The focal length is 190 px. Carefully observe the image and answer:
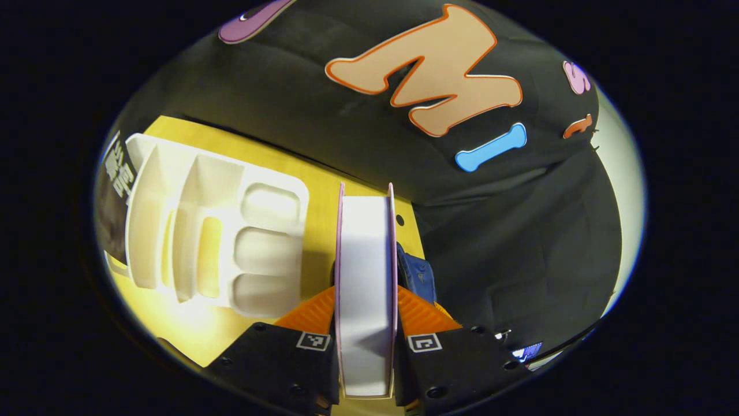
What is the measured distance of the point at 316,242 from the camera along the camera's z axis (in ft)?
1.502

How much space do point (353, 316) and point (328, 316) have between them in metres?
0.014

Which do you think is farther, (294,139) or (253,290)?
(294,139)

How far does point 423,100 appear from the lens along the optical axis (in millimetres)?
289

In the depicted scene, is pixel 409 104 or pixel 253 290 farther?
pixel 409 104

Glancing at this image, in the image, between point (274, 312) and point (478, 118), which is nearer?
point (274, 312)

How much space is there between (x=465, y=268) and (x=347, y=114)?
3.210ft

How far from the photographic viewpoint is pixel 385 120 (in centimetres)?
35.4

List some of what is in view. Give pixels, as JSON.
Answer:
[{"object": "dark book", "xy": [112, 203]}]

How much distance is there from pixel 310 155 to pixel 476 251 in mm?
902

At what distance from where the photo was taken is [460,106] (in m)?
0.296

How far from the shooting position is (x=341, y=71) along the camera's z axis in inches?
8.59

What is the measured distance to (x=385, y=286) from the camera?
0.102m

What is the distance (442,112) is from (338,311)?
420 millimetres

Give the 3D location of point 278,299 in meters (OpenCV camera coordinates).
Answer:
(-0.129, 0.140, 0.208)

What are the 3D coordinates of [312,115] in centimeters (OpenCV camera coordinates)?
(-12.1, -22.5, 32.2)

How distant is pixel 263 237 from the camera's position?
0.729 ft

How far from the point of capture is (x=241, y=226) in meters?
0.199
